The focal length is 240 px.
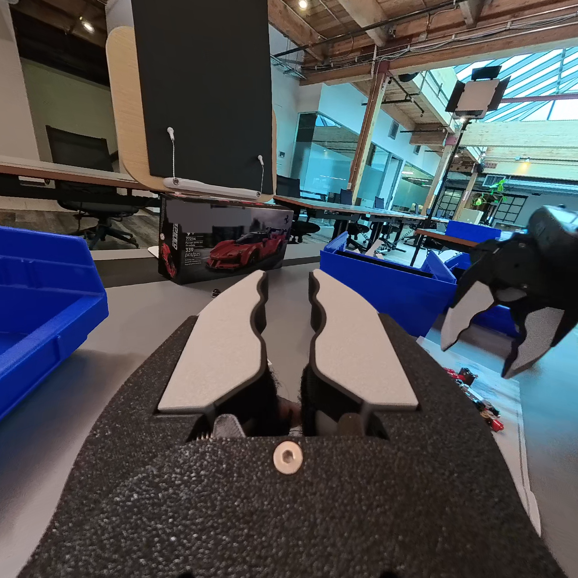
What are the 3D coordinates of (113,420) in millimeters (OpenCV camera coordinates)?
(-44, 33, 61)

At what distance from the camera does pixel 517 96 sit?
460.8 cm

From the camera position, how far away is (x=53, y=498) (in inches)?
5.45

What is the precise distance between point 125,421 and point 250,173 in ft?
1.93

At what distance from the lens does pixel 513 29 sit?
9.549 feet

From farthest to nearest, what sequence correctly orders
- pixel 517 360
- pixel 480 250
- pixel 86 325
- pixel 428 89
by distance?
pixel 428 89 → pixel 480 250 → pixel 517 360 → pixel 86 325

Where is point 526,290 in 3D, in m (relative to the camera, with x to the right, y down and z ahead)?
(0.246, 0.001, 0.252)

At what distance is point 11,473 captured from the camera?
14.5 cm

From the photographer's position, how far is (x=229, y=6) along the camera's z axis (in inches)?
19.00

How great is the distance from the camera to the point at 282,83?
16.139 ft

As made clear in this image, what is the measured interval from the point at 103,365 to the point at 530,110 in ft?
25.86

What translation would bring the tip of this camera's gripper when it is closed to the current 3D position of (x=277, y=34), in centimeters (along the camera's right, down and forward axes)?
(-20.1, -452.8, 417.2)

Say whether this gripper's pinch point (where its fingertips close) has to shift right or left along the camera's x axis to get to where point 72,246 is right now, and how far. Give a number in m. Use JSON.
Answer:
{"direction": "left", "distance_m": 0.189}

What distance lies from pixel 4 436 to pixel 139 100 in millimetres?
478

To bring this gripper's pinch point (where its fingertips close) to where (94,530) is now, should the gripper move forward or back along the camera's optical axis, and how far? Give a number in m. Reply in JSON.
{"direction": "back", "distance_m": 0.103}

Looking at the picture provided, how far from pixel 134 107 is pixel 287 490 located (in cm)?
54.7

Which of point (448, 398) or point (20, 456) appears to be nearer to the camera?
point (448, 398)

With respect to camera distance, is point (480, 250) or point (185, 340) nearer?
point (185, 340)

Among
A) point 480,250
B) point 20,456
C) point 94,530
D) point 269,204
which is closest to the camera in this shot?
point 94,530

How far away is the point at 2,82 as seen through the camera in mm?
3312

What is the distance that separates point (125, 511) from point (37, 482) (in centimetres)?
17.3

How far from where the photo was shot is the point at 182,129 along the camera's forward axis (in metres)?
0.45

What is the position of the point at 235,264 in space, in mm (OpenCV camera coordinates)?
(-107, -50, 489)

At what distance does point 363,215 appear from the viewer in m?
3.54

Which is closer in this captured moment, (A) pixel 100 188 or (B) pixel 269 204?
(B) pixel 269 204

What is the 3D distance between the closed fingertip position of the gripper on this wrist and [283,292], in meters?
0.33

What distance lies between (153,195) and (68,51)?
176.85 inches
